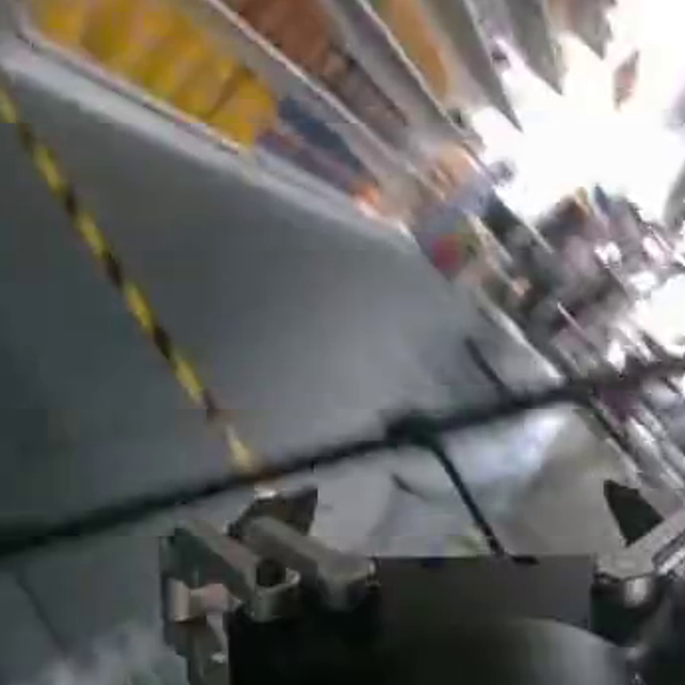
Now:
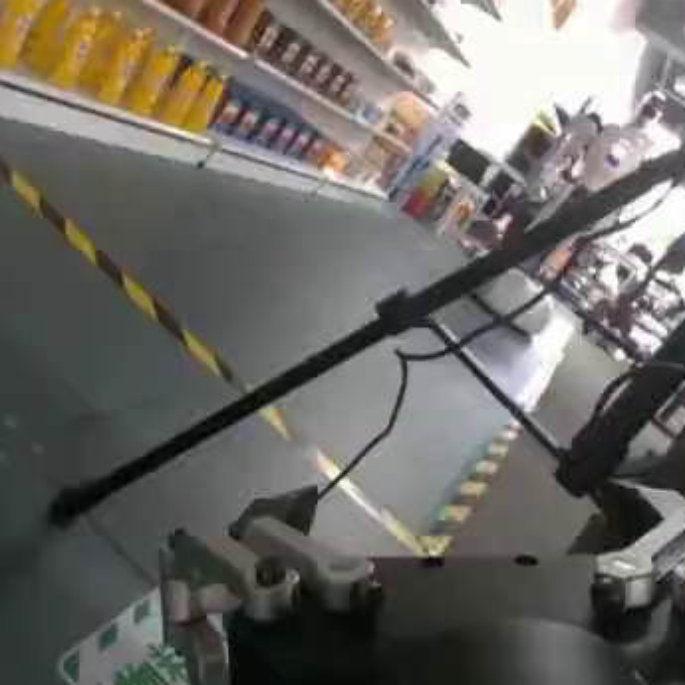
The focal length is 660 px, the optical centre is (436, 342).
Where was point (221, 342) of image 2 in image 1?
[209, 371]
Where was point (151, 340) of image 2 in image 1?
[140, 362]
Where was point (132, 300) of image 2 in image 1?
[130, 313]
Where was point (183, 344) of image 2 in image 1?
[173, 371]
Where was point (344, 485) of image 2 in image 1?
hidden
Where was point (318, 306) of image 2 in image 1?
[321, 345]
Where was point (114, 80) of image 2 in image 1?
[169, 78]
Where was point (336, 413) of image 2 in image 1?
hidden
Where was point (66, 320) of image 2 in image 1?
[53, 322]
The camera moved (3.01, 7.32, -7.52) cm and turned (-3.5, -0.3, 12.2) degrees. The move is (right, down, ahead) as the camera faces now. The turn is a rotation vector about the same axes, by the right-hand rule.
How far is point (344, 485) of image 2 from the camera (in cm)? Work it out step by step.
Match in image 1: hidden, so can't triangulate
Estimated depth ≈ 126.4 cm
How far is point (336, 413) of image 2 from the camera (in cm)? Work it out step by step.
Match in image 1: hidden, so can't triangulate
Estimated depth ≈ 152.3 cm
